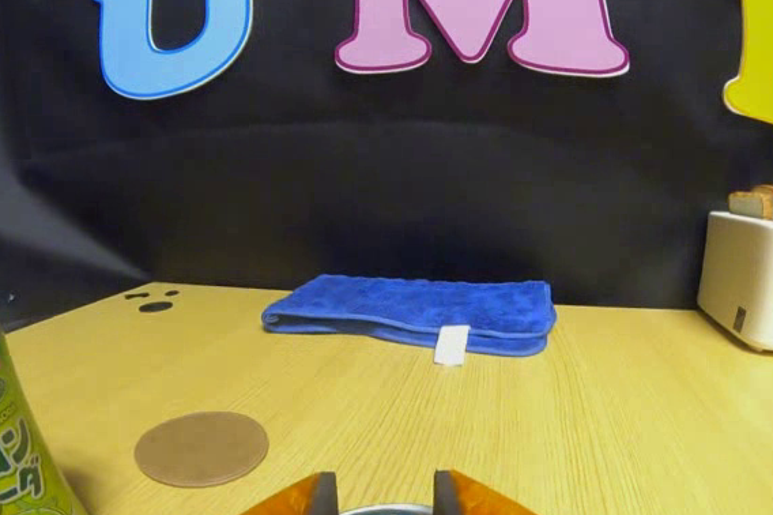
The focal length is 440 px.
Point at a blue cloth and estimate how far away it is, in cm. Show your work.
Position in the image: (400, 311)
Edges: (266, 309), (554, 319)
Apparent size = sqrt((554 - 266)**2 + (319 - 309)**2) = 288 px
True size ~ 37.0 cm
Distance = focal length * true size / apparent size = 440 * 37.0 / 288 = 56.5 cm
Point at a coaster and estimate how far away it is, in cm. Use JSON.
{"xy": [195, 451], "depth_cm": 26.8}
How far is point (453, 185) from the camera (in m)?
0.570
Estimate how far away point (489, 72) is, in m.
0.477
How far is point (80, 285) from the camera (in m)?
0.703
